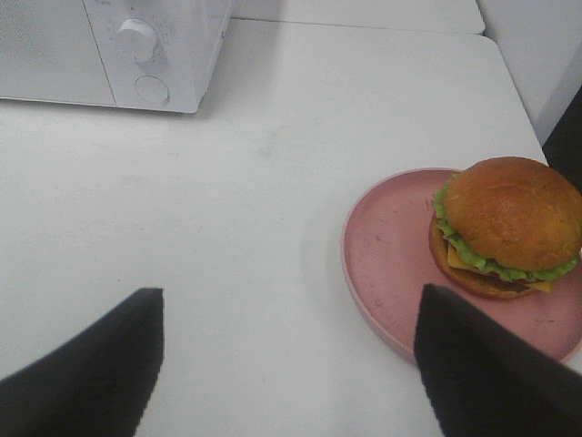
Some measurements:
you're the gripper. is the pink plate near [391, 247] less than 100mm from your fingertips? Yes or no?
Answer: no
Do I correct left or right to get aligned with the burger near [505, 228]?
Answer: right
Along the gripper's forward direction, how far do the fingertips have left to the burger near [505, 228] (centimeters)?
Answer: 20.2cm
